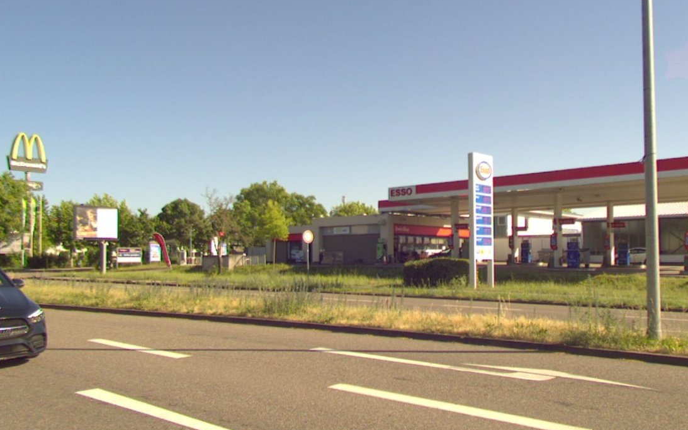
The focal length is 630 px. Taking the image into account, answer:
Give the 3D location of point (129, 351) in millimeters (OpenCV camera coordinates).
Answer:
(-3304, 2061, 9861)

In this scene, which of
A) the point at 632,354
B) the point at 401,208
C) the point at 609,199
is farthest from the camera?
the point at 401,208

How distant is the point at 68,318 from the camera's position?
15.3 m

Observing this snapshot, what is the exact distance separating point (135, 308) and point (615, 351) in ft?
38.0

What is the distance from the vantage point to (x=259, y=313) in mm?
13310

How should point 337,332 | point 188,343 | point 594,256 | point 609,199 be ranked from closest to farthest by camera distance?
1. point 188,343
2. point 337,332
3. point 609,199
4. point 594,256

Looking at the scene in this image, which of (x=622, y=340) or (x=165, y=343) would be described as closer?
(x=622, y=340)

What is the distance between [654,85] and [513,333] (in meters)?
4.04

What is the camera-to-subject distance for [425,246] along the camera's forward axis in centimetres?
5788

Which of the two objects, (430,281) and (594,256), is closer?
(430,281)

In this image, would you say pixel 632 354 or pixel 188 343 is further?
pixel 188 343

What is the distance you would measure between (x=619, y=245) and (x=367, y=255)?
21.1m

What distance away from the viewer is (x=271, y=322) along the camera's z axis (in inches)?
496

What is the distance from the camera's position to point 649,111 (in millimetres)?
8631

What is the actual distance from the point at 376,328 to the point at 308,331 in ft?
4.67

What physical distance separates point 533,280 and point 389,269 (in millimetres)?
15506

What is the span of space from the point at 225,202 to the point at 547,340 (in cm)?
4000

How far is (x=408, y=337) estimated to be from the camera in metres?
10.5

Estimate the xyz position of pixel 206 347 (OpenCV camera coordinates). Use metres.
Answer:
(-2.17, 2.06, 10.07)

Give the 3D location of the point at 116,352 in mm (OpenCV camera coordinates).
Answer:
(-3464, 2046, 9759)

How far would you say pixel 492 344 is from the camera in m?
9.47

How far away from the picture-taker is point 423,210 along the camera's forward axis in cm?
5083

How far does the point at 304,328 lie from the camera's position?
1200cm
